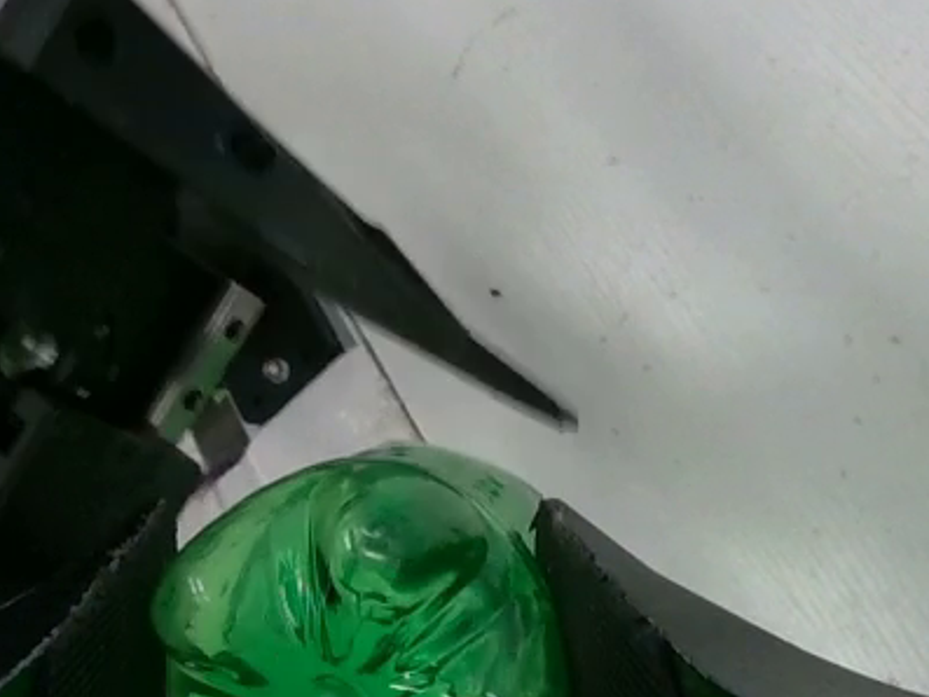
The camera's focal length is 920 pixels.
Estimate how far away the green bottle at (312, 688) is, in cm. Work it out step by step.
Actual size ≈ 5.3 cm
Edge pixels: (170, 690), (566, 685)
Size in the image = √((566 − 170)² + (690 − 685)²) = 396 px
Depth = focal length × actual size ÷ size in the image = 920 × 5.3 ÷ 396 = 12.3 cm
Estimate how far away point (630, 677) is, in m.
0.097
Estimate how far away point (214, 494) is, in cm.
51.5
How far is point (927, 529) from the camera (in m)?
0.323
